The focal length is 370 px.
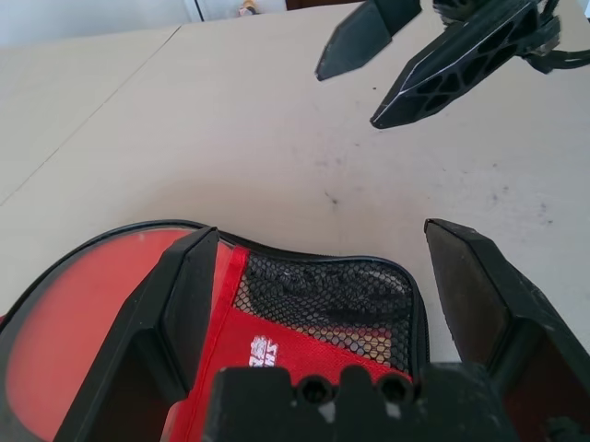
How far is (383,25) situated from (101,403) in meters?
0.245

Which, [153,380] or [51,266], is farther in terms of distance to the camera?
[51,266]

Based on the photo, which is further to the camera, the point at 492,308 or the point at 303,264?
the point at 303,264

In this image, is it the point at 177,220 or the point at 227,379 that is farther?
the point at 177,220

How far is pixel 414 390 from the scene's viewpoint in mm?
60

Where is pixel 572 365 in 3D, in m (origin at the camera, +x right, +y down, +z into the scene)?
(0.050, 0.026, 0.065)

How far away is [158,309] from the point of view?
80 millimetres

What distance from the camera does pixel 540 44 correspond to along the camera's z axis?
17.8 centimetres

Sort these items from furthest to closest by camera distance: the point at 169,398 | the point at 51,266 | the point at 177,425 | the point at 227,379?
the point at 51,266
the point at 177,425
the point at 169,398
the point at 227,379

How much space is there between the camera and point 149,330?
75 millimetres

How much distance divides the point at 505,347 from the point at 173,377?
2.95 inches

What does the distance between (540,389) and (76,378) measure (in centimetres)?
25.2

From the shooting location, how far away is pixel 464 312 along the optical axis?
94mm

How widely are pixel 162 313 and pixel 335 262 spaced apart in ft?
0.534

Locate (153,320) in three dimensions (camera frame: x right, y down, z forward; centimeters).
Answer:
(-3.1, 2.2, 7.7)

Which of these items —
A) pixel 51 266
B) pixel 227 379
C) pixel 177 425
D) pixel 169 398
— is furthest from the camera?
pixel 51 266

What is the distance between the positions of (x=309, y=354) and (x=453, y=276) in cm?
11.7

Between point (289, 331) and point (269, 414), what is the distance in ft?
0.519

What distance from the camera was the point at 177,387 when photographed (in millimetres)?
86

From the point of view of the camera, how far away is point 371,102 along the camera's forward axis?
1.304 feet

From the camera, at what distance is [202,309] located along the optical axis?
104 mm

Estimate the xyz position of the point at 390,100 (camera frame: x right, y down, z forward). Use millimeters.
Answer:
(47, -60, 180)

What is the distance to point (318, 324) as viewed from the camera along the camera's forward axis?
21.3 cm
